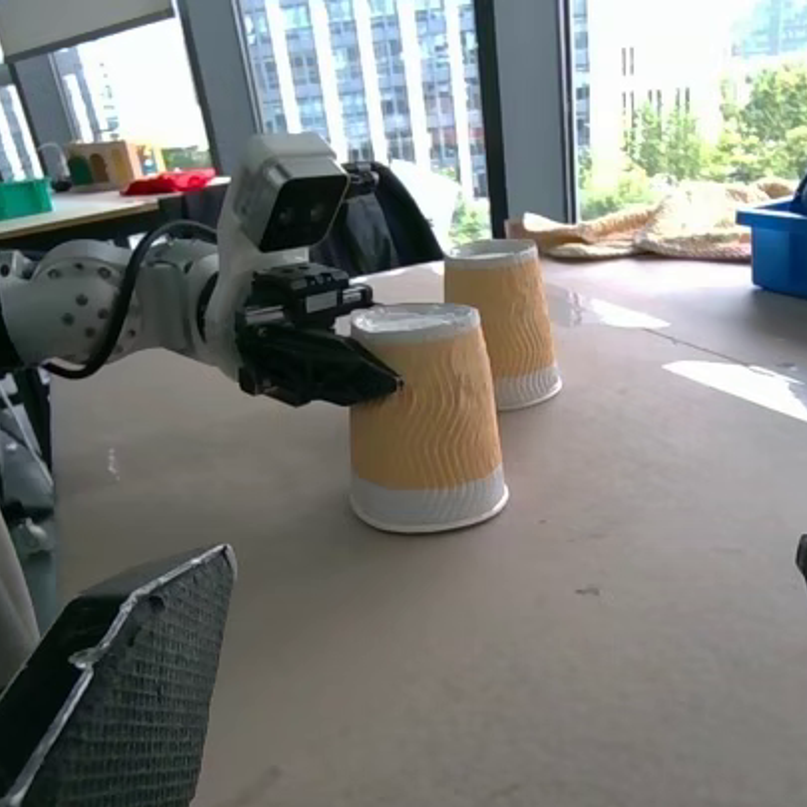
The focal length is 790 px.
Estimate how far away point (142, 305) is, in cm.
40.4
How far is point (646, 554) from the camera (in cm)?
31.6
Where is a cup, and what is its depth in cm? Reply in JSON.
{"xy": [425, 443], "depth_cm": 32.6}
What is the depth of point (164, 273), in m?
0.398
